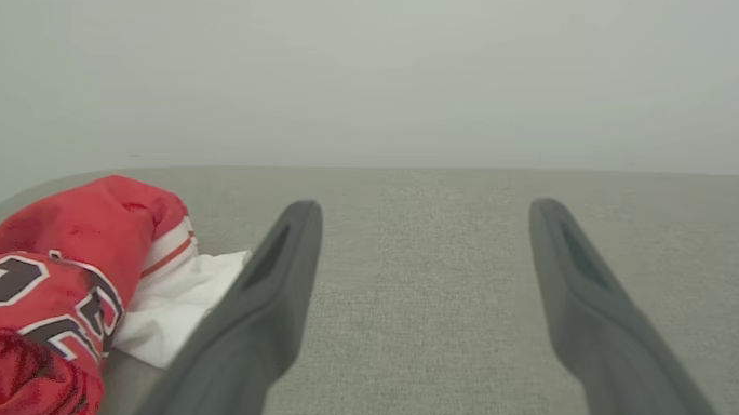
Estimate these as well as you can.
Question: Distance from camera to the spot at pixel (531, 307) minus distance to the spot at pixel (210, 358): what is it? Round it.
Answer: about 9 inches

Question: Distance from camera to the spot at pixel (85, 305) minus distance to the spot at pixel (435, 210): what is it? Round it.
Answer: about -6 inches

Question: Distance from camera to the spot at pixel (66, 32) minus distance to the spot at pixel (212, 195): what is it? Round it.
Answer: about 7 inches

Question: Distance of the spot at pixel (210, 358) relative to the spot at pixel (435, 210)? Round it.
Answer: about 14 inches

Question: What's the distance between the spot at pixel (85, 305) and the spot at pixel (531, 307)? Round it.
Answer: about 9 inches

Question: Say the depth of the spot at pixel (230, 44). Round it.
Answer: about 24 inches

